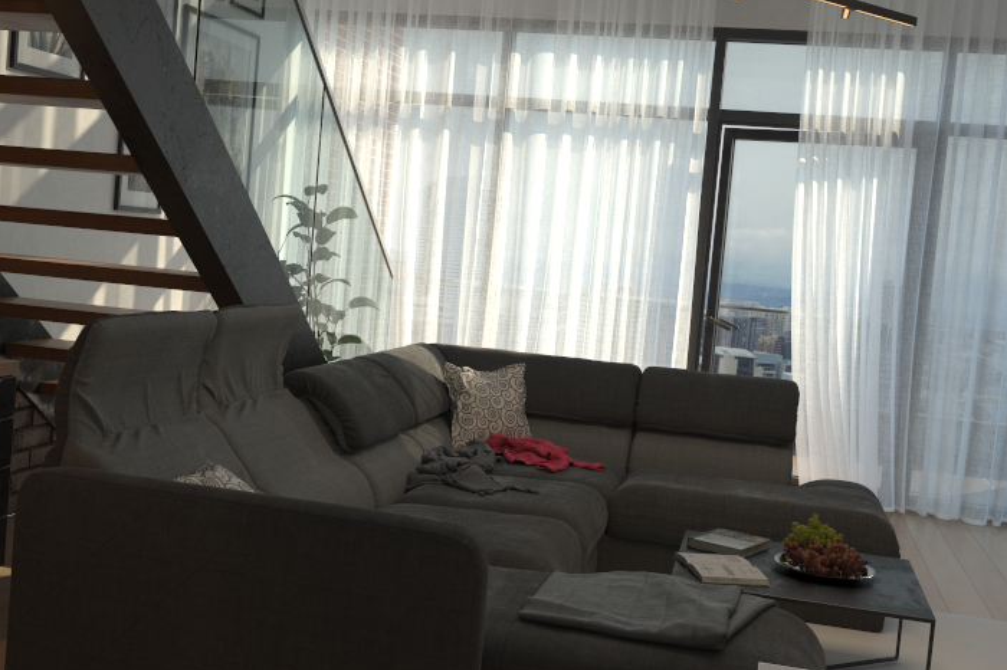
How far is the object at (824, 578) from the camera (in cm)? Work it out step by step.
Edges: (774, 563), (875, 575)
Actual size ≈ 30.0 cm
Apparent size = √((875 − 774)² + (575 − 563)²) = 102 px
Focal length ≈ 1280 px
Distance from the camera = focal length × actual size / apparent size = 1280 × 30.0 / 102 = 376.5 cm
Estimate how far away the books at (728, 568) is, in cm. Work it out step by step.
Edges: (677, 554), (768, 585)
Actual size ≈ 28.0 cm
Apparent size = √((768 − 677)² + (585 − 554)²) = 96 px
Distance from the camera = focal length × actual size / apparent size = 1280 × 28.0 / 96 = 373.3 cm
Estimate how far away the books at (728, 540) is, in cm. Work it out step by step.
Edges: (688, 536), (768, 547)
Actual size ≈ 25.4 cm
Apparent size = √((768 − 688)² + (547 − 536)²) = 81 px
Distance from the camera = focal length × actual size / apparent size = 1280 × 25.4 / 81 = 401.4 cm
